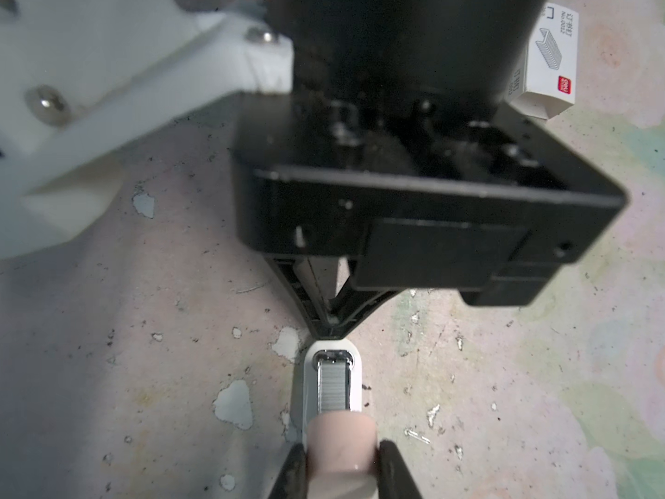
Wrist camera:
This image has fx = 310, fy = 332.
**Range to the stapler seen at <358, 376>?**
13.7 centimetres

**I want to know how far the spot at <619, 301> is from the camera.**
17.3 centimetres

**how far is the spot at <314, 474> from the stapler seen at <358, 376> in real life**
5.9 centimetres

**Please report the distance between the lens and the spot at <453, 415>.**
15.1 centimetres

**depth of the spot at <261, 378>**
14.6 centimetres

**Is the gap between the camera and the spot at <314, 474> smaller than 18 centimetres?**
Yes

